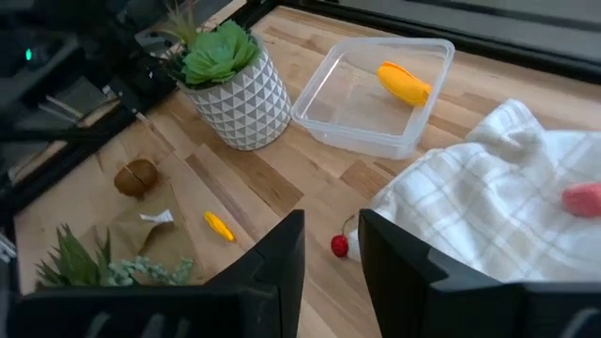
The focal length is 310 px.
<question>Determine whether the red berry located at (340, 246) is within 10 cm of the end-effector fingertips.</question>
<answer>Nope</answer>
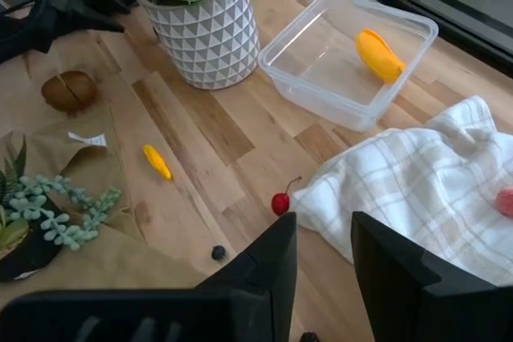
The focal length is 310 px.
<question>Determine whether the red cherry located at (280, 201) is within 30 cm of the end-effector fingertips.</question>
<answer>Yep</answer>
